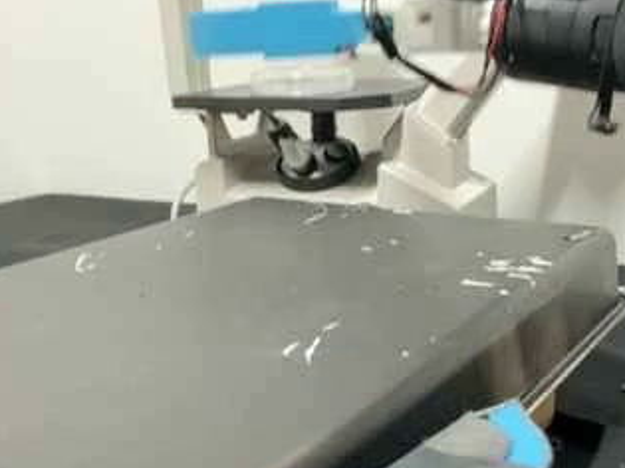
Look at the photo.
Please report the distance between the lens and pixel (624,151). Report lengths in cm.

75.1 cm

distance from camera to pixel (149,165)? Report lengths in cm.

112.7 cm

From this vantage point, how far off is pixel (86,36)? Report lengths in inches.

44.1 in

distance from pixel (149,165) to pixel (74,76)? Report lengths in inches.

5.5 in

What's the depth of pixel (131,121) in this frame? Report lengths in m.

1.124 m

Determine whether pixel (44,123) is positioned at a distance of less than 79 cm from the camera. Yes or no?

no

